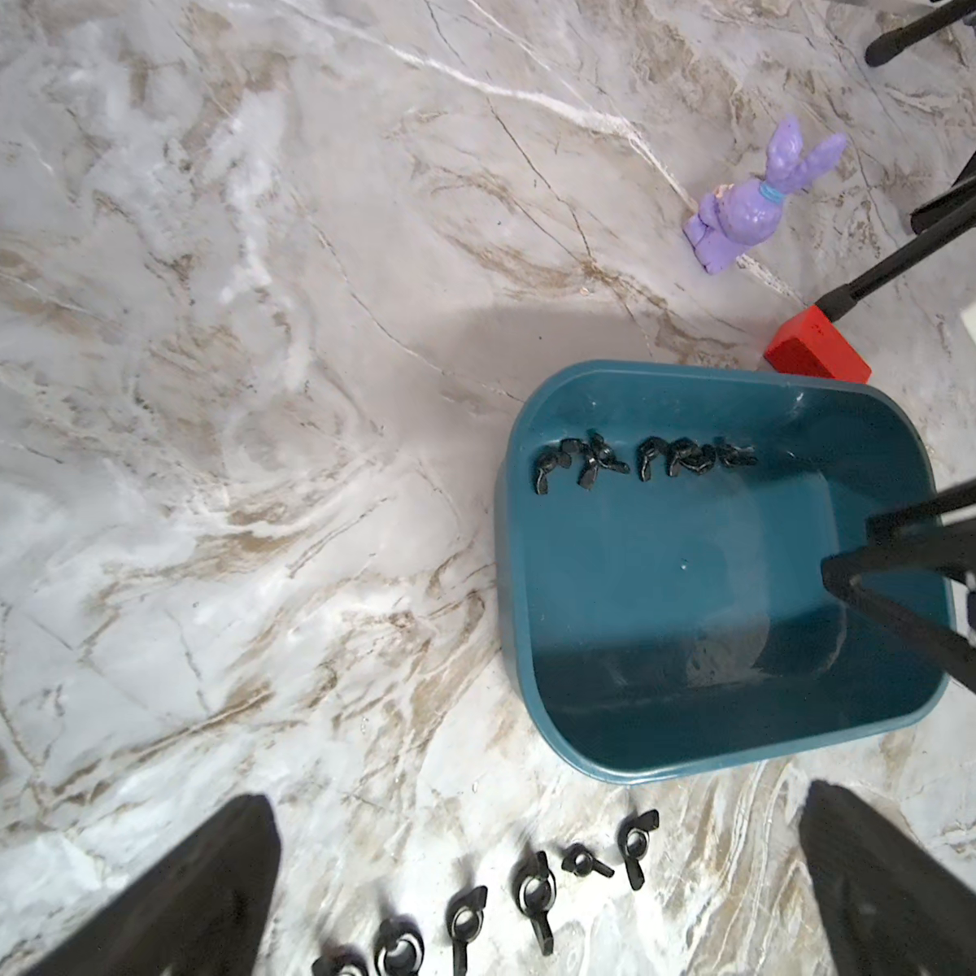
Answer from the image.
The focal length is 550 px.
With sorted(objs, key=lambda o: -o.x), would the purple rabbit toy near x=749, y=212 appear before or after a detection at the image's centre column? Answer: before
Which direction, right or left, would you tug the red block near x=816, y=345 to get it nearer the middle of the image? Answer: left
